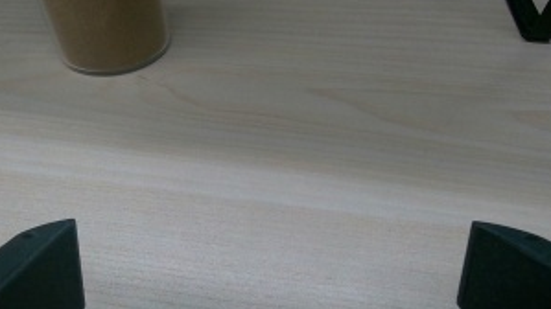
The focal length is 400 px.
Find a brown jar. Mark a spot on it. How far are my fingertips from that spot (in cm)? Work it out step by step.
Where the fingertips would meet: pixel (263, 229), depth ≈ 11.2 cm
Brown jar: pixel (105, 17), depth ≈ 26.5 cm
Forward = object depth - fingertip depth = 26.5 - 11.2 = 15.3 cm
Right of the fingertips ≈ -9.2 cm
Down from the fingertips ≈ -13.2 cm
Straight-line distance = sqrt(forward^2 + right^2 + down^2) = sqrt(15.3^2 + (-9.2)^2 + (-13.2)^2) = 22.2 cm
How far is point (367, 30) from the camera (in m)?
0.328
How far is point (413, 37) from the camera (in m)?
0.319
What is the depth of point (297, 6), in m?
0.360
